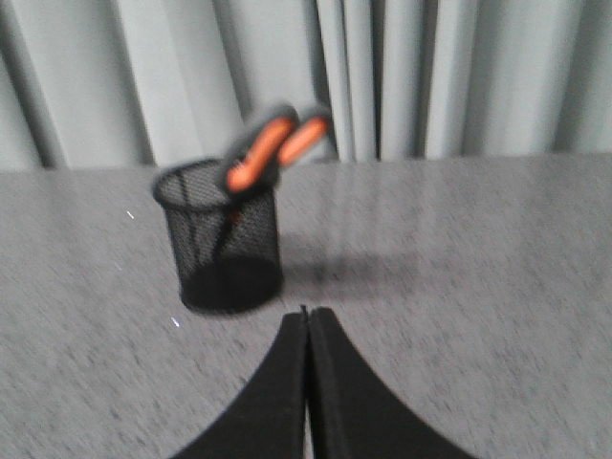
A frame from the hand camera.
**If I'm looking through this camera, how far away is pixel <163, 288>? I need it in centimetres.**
37.9

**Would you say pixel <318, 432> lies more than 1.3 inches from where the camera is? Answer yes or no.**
yes

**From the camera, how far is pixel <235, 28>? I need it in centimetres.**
57.6

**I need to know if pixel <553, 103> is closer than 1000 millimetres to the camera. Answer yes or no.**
yes

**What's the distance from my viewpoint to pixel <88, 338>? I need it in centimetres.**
33.2

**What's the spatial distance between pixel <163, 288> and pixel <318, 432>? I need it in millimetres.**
322

